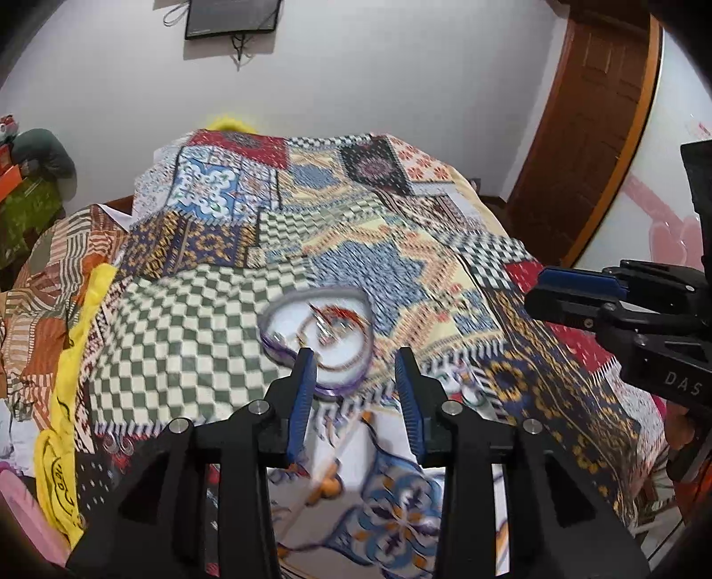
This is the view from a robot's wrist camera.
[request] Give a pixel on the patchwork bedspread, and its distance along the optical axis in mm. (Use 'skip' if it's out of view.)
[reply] (192, 338), 213mm
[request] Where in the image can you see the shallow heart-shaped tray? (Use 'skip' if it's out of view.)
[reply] (285, 351)
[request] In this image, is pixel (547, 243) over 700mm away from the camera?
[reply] Yes
